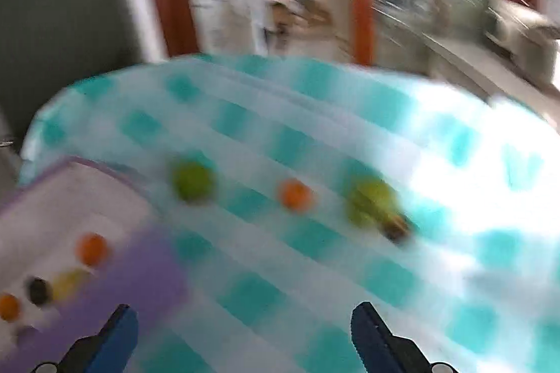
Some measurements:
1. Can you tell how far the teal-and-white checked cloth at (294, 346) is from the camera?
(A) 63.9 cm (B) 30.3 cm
B
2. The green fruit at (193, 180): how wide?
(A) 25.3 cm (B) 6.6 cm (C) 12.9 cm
B
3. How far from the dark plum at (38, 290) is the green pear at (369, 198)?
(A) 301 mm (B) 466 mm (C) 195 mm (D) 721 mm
B
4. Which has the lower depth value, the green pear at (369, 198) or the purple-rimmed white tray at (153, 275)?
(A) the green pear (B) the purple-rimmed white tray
B
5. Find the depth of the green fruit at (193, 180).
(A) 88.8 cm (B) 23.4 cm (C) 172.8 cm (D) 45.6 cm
D
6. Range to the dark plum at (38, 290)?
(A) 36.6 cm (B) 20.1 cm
A
